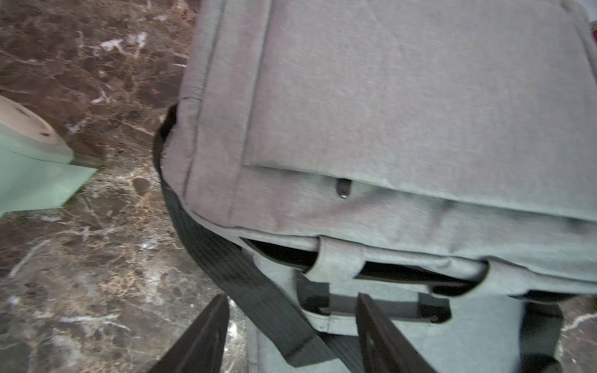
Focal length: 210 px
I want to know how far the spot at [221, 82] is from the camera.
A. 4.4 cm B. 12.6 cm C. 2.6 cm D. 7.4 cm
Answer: B
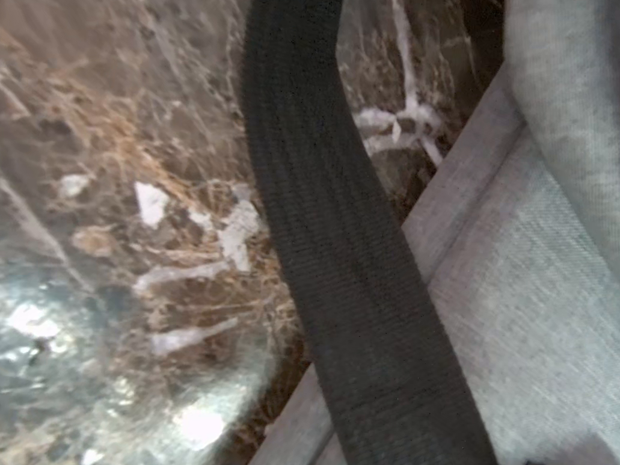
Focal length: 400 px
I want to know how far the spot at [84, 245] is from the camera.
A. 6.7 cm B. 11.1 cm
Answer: B
